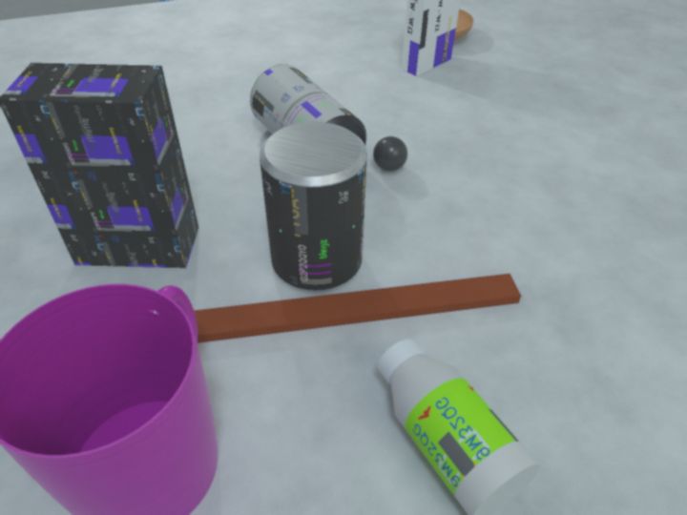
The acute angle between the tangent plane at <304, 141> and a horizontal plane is 0°.
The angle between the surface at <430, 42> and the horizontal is 90°.
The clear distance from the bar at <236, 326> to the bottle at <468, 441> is 4.5cm.
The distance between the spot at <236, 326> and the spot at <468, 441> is 18.2cm.
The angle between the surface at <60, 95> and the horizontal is 2°.
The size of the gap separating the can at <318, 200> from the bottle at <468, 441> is 8.6cm.
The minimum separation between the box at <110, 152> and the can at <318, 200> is 6.7cm.
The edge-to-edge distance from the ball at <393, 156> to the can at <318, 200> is 9.1cm.
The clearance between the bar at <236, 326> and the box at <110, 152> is 5.2cm.
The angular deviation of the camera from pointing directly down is 45°.
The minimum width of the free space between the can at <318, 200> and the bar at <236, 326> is 0.8cm.
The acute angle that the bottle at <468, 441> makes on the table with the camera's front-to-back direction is 32°.
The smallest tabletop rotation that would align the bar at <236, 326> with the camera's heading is 80°.
